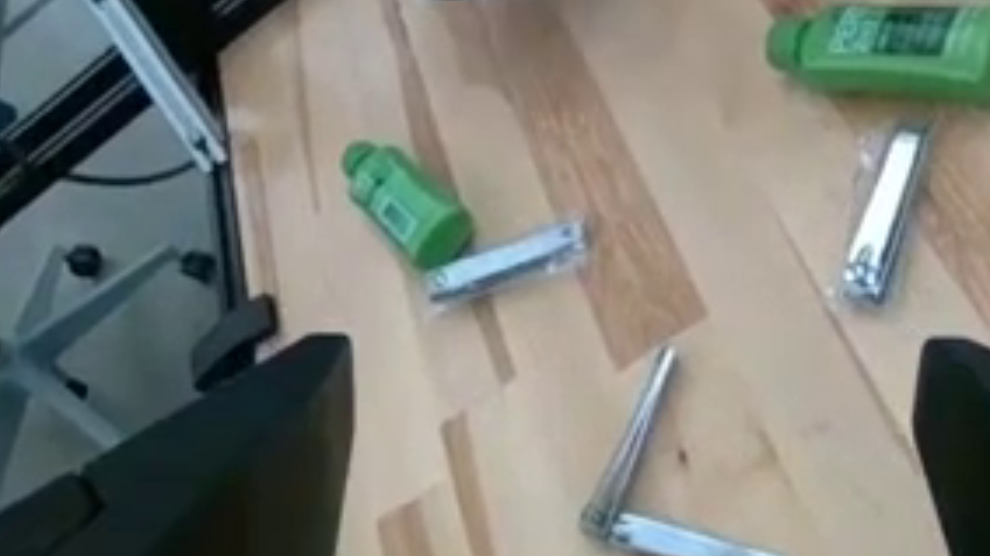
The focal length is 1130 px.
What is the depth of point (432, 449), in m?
0.51
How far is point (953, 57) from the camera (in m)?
0.43
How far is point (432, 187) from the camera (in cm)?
56.4
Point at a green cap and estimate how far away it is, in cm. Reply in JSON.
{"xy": [788, 29], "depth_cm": 48.5}
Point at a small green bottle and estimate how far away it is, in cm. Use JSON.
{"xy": [865, 47], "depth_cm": 45.2}
